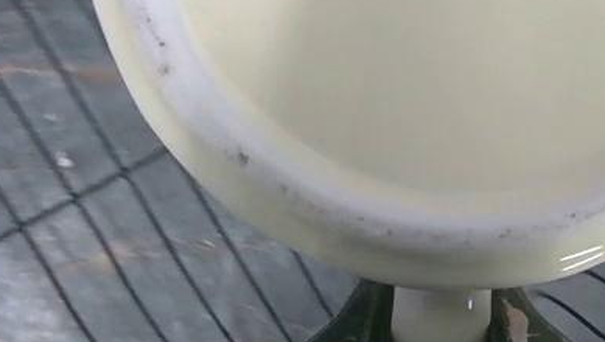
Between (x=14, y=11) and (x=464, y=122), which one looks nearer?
(x=464, y=122)

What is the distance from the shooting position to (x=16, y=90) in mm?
389

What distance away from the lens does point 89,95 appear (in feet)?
1.291

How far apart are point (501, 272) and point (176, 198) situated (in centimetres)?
32.7

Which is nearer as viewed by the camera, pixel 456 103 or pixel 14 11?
pixel 456 103

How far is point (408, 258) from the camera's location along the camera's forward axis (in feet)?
0.283

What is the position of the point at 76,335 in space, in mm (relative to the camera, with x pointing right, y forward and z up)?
(-117, 389, -88)

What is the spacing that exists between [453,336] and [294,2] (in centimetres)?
5.2

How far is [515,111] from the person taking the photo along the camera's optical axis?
84 millimetres

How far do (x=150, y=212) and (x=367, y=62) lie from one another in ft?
1.056

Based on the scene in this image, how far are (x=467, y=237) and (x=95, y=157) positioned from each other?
1.100 feet

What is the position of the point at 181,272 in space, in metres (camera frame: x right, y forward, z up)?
(-0.065, 0.397, -0.057)

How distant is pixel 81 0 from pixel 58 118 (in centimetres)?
6.5

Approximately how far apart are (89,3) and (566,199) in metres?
0.357

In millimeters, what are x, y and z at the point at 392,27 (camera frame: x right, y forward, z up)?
(12, 88, 19)

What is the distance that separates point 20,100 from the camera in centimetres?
39.0

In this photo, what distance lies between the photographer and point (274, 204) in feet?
0.295

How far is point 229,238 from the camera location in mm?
401

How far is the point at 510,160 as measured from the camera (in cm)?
8.4

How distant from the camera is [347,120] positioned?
0.089 m
